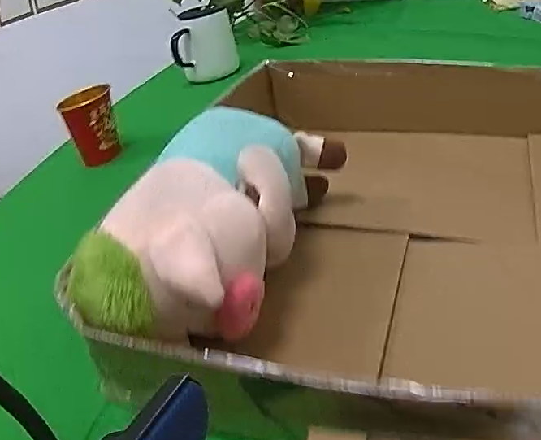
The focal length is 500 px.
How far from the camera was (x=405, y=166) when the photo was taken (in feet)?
1.385

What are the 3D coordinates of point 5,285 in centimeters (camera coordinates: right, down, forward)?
(-25.5, 5.7, 41.9)

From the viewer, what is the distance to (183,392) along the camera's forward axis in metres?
0.100

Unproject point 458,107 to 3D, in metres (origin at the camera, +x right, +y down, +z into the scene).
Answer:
(0.175, -0.109, 0.442)

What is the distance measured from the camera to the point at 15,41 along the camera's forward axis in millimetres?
1649

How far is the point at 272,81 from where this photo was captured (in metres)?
0.506

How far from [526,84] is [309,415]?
365 mm

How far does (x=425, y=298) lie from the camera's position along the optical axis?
293 mm

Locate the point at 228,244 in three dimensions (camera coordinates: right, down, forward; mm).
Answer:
(-22, 12, 255)

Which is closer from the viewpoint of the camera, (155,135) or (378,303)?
(378,303)

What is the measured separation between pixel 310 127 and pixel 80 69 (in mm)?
1377

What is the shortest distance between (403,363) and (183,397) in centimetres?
18.7

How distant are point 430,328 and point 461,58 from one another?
536 millimetres

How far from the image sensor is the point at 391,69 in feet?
1.476

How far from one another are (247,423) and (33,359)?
0.651 feet

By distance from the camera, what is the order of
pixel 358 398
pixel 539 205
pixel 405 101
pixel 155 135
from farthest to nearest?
1. pixel 155 135
2. pixel 405 101
3. pixel 539 205
4. pixel 358 398

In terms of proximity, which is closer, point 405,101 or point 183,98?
point 405,101

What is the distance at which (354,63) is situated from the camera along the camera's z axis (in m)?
0.463

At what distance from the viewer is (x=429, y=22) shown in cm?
86.3

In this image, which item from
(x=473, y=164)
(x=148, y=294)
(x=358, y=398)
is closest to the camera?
(x=358, y=398)

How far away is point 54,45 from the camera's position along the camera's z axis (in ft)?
5.211

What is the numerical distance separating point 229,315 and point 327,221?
0.147 metres

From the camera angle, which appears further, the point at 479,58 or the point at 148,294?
the point at 479,58
